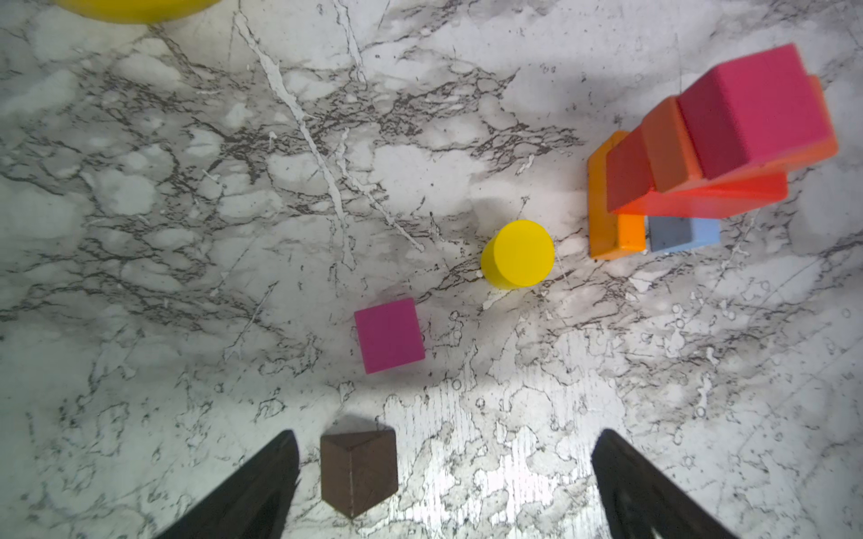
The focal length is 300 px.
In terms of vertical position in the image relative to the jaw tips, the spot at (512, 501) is further down.
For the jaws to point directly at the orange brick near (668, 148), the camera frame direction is up.
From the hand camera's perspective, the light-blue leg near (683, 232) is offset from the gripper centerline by 0.037 m up.
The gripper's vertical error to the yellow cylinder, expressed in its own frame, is 0.033 m up.
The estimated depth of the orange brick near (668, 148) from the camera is 0.111 m.
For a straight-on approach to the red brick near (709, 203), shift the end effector 0.117 m to the right and 0.056 m up.
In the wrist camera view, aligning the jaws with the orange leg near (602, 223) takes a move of 0.088 m to the right and 0.039 m up.
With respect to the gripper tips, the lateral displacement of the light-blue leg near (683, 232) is 0.126 m to the right.
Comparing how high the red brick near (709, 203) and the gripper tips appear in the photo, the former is higher.
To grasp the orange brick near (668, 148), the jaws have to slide right.
